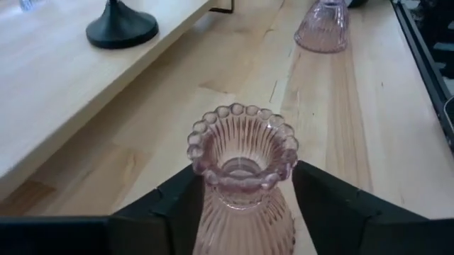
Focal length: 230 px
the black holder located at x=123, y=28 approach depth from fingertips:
0.140m
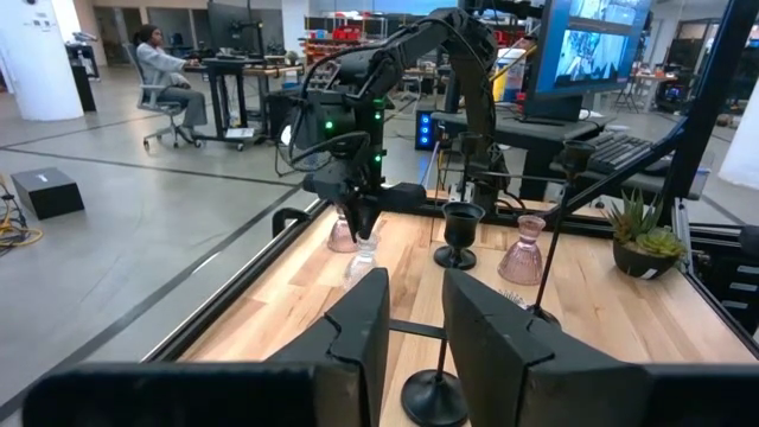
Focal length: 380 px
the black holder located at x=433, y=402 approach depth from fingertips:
0.181m
